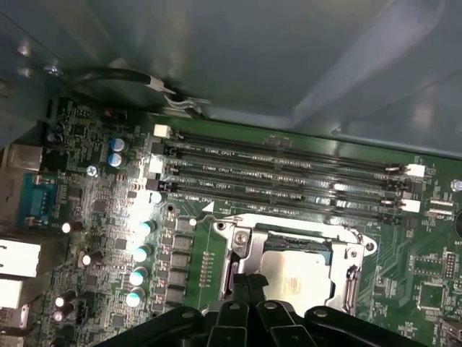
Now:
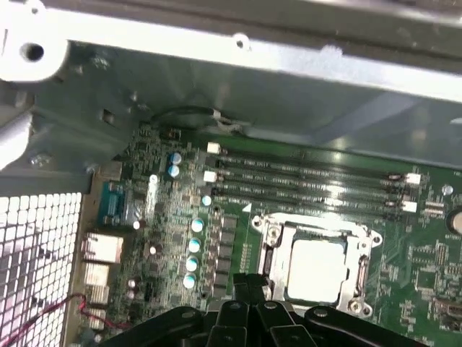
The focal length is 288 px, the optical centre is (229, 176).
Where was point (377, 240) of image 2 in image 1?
[371, 247]
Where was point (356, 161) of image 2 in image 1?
[345, 149]
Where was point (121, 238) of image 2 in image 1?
[38, 246]
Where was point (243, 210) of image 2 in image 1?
[204, 209]
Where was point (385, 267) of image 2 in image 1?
[381, 280]
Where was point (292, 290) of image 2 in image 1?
hidden
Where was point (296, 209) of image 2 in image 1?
[269, 209]
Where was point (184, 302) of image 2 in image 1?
[130, 324]
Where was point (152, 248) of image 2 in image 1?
[86, 257]
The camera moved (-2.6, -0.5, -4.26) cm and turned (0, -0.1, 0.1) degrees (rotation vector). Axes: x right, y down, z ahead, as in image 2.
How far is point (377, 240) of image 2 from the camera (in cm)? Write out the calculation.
Same point in image 1: (371, 247)
Lens distortion: small
Corrected for the turn = (371, 247) rotated by (0, 0.1, -0.1) degrees = (372, 247)
Shift in y = 247 - 240 = 7 px, too small to triangulate
Depth ~ 22.2 cm
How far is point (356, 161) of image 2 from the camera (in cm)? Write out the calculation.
Same point in image 1: (345, 149)
Lens distortion: small
Corrected for the turn = (345, 149) rotated by (0, 0.1, -0.1) degrees = (346, 149)
Shift in y = 149 - 161 = -12 px
Pixels from centre = 149 - 176 = -27 px
Depth = (focal length * move down - pixels from centre * move ahead) / shift = (288 * (-0.5) - (-27) * (-4.26)) / (-12) = (-144 - 115.02) / (-12) = -259.02 / (-12) = 21.6 cm
